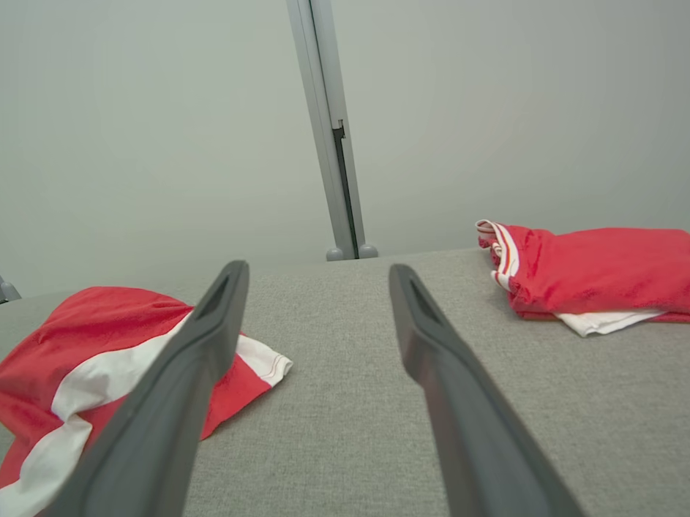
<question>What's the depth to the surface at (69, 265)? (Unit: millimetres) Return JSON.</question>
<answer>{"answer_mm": 875}</answer>
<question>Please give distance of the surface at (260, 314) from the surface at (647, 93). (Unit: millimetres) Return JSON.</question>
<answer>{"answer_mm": 674}</answer>
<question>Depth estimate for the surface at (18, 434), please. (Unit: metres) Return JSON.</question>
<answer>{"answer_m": 0.210}</answer>
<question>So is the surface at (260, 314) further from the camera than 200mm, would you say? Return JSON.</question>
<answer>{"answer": true}</answer>
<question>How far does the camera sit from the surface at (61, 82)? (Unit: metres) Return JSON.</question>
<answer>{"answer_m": 0.652}</answer>
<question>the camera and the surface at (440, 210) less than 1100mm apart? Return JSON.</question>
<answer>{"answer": true}</answer>
